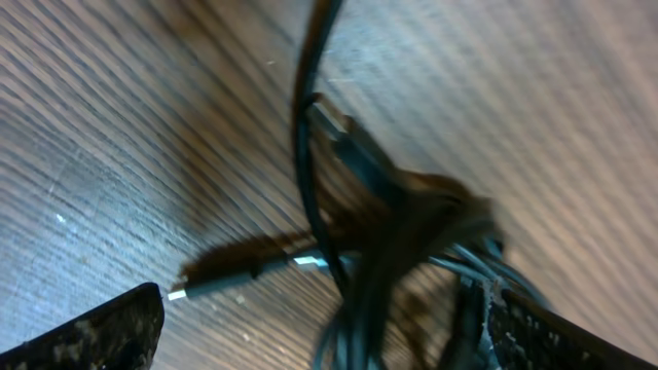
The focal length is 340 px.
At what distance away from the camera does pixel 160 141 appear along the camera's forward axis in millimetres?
102

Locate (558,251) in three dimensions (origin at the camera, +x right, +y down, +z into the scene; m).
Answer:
(0.106, 0.031, 0.154)

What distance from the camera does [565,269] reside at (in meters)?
0.160

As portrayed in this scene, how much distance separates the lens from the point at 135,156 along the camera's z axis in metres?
0.102

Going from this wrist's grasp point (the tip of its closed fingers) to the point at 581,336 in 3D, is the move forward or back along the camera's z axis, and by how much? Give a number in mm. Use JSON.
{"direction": "back", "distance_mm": 28}

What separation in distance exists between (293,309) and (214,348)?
0.036m

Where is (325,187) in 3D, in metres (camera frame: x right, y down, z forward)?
(-0.002, 0.001, 0.118)

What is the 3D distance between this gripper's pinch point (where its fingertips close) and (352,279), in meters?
0.011

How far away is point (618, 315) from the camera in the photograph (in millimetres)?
182

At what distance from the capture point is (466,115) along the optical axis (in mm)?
119

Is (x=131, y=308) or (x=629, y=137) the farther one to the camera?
(x=629, y=137)

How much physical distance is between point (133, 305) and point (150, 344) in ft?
0.055

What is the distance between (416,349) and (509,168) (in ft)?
0.309

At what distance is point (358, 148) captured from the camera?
11.2 centimetres

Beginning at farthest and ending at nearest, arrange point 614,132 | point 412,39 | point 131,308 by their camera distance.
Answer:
point 614,132 > point 412,39 > point 131,308

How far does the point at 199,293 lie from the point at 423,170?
0.092 meters

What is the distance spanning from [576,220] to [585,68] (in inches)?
2.64

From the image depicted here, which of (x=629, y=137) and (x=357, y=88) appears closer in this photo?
(x=357, y=88)

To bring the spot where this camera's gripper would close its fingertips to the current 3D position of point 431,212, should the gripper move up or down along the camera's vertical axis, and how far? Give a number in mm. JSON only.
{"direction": "up", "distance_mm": 25}

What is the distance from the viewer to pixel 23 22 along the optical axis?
3.33 inches

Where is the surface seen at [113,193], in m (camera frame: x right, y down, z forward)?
(-0.068, 0.003, 0.104)

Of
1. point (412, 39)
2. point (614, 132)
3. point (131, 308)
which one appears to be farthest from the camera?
point (614, 132)

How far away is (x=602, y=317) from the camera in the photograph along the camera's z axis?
0.589ft

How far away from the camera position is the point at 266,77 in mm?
101

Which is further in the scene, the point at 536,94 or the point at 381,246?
the point at 536,94

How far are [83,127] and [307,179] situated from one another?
0.068 metres

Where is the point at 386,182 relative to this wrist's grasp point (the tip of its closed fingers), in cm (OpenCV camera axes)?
(2.0, -3.5, 2.2)
